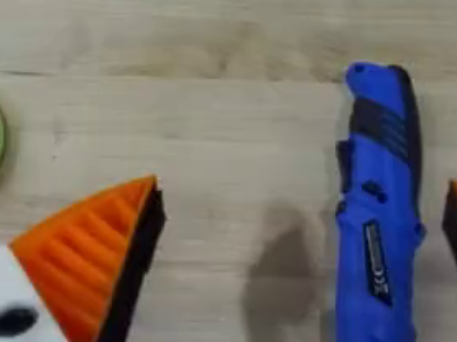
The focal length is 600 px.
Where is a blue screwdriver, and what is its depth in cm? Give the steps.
Pixel: (378, 152)
Edges: (339, 247), (416, 247)
Size in pixels = 416 − 339 = 77 px
True size ≈ 4.8 cm
Depth = focal length × true size ÷ size in pixels = 600 × 4.8 ÷ 77 = 37.4 cm
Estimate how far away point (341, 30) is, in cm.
44.2
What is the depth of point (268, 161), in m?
0.421
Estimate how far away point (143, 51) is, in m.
0.447
